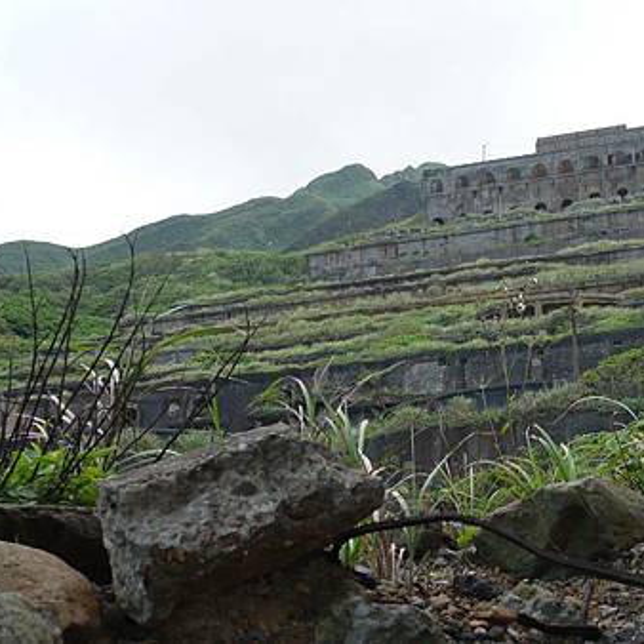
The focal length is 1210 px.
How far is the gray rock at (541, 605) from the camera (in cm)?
317.6
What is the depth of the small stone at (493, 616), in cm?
313.5
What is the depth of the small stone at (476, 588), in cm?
355.7
